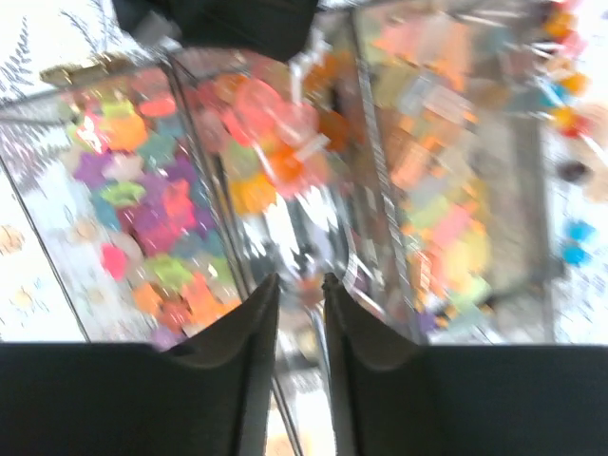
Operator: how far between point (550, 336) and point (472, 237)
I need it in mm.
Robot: Around 111 millimetres, point to point.
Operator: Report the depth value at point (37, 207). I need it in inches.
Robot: It's roughly 8.5 inches from the lens.
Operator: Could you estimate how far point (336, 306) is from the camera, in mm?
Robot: Point (336, 306) sits about 106 millimetres away.
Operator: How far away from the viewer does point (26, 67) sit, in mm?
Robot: Somewhere near 198 millimetres.
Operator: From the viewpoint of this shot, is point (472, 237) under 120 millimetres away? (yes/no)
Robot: no
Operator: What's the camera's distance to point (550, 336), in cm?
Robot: About 28.6 centimetres.
